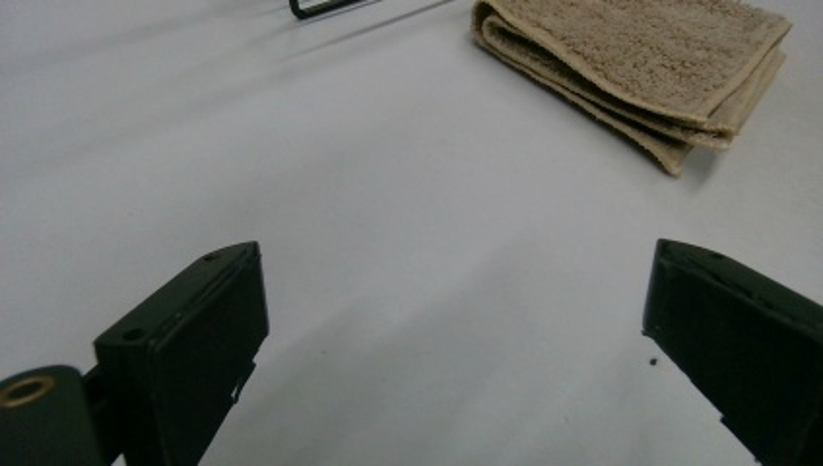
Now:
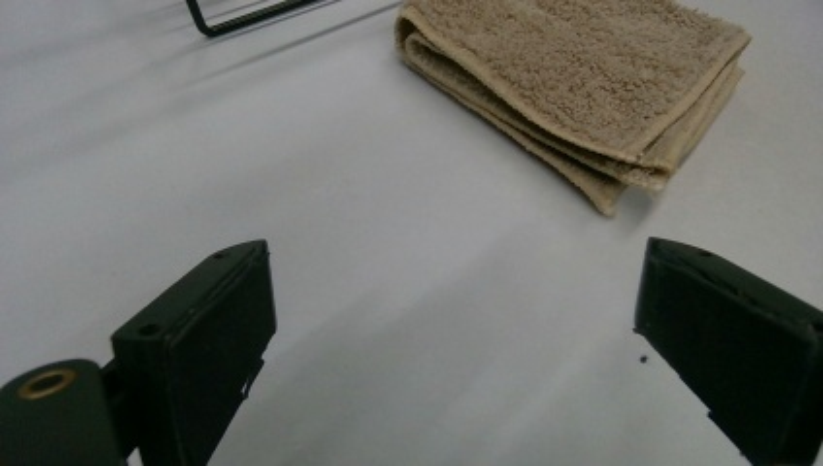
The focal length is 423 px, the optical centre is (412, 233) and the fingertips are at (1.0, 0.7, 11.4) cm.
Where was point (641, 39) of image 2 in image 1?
[691, 26]
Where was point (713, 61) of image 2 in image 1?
[759, 44]
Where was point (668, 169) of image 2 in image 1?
[731, 132]
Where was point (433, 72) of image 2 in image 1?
[507, 51]
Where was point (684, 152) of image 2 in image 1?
[740, 120]
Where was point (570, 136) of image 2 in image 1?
[642, 102]
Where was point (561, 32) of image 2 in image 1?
[620, 18]
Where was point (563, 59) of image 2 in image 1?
[626, 40]
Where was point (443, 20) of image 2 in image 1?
[517, 4]
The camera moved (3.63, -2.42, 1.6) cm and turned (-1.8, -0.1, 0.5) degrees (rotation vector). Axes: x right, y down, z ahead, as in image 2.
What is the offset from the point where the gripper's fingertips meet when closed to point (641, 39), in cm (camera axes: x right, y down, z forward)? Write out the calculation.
Same point in image 1: (691, 26)
Lens distortion: small
Corrected for the turn = (691, 26) rotated by (1.8, 0.1, -0.5) degrees = (695, 7)
Shift in x = 695 - 641 = 54 px
Pixels from centre = 695 - 412 = 283 px
Depth = (focal length * move right - pixels from centre * move ahead) / shift = (423 * 3.63 - 283 * 1.6) / 54 = (1535.49 - 452.8) / 54 = 1082.69 / 54 = 20.0 cm
Right of the camera ≈ 11.0 cm
Down from the camera ≈ -9.3 cm
Offset = (right, down, depth) - fingertips = (11.0, -9.3, 20.0) - (1.0, 0.7, 11.4) = (10.0, -10.0, 8.6) cm
Would closing now pinch that exact spot? no
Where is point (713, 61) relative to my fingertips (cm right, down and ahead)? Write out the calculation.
Same point in image 1: (759, 44)
Lens distortion: small
Corrected for the turn = (759, 44) rotated by (1.8, 0.1, -0.5) degrees = (764, 24)
Shift in x = 764 - 713 = 51 px
Pixels from centre = 764 - 412 = 352 px
Depth = (focal length * move right - pixels from centre * move ahead) / shift = (423 * 3.63 - 352 * 1.6) / 51 = (1535.49 - 563.2) / 51 = 972.29 / 51 = 19.1 cm
Right of the camera ≈ 13.7 cm
Down from the camera ≈ -7.9 cm
Offset = (right, down, depth) - fingertips = (13.7, -7.9, 19.1) - (1.0, 0.7, 11.4) = (12.7, -8.6, 7.7) cm
Would closing now pinch that exact spot? no
